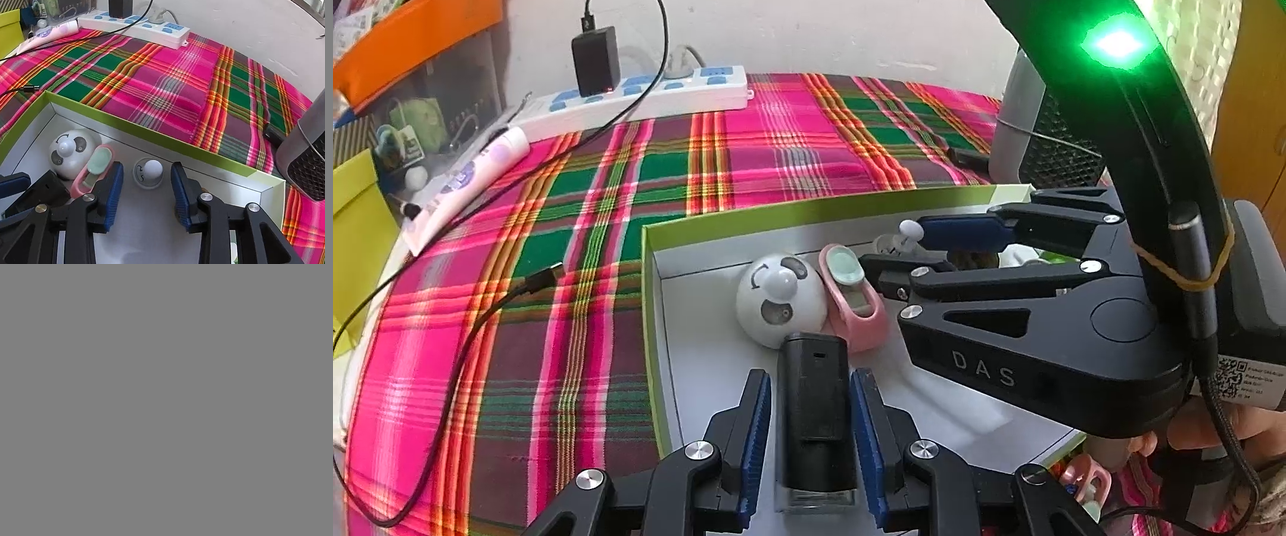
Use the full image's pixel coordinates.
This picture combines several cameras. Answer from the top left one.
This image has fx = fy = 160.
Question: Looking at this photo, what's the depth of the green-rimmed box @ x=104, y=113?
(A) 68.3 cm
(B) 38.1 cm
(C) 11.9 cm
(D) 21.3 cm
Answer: (C) 11.9 cm

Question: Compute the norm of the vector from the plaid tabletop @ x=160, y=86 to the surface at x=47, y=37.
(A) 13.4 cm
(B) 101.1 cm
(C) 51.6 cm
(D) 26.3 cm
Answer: (D) 26.3 cm

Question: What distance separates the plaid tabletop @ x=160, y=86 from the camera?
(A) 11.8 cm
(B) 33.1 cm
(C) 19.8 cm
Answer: (C) 19.8 cm

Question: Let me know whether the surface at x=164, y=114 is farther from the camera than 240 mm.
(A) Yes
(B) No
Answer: (B) No

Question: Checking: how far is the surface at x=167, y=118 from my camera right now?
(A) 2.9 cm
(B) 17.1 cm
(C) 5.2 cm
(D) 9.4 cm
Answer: (B) 17.1 cm

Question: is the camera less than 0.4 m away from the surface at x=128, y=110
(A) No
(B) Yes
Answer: (B) Yes

